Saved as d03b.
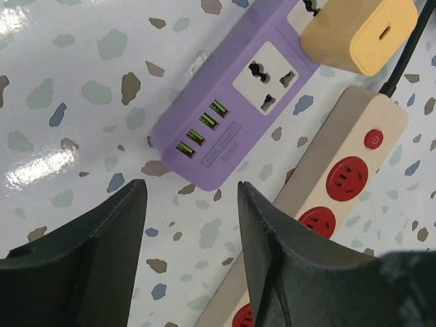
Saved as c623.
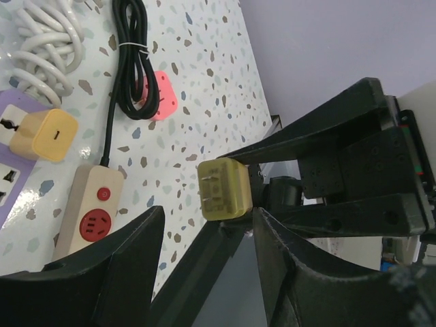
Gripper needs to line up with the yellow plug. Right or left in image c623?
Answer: left
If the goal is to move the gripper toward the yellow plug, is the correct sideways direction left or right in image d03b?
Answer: right
